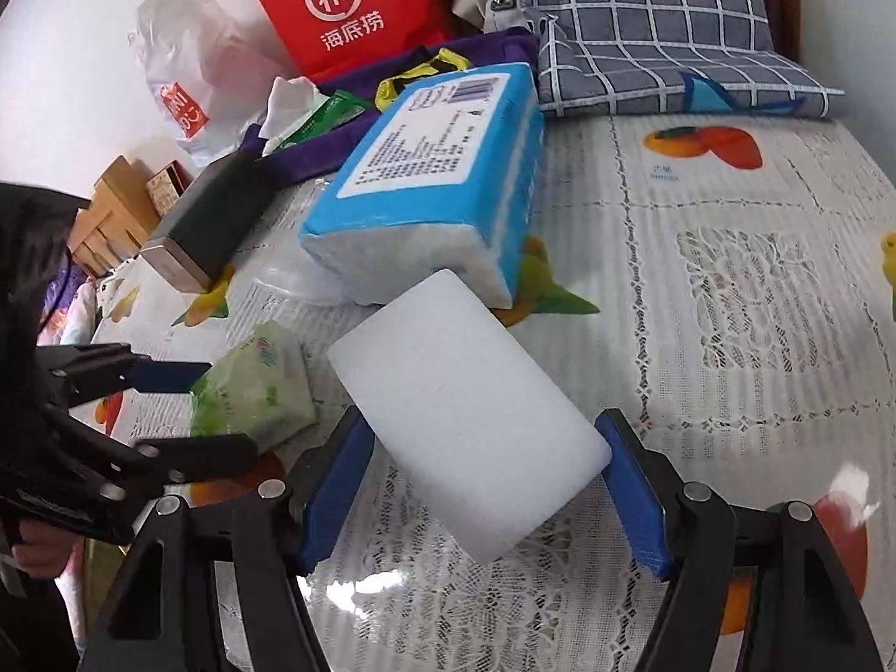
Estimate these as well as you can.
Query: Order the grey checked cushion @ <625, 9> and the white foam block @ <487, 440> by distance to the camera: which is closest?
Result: the white foam block
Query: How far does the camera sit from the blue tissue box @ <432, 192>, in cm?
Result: 14.2cm
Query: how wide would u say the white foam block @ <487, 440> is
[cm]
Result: 4.8cm
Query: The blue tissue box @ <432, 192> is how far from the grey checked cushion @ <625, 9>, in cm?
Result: 32.3cm
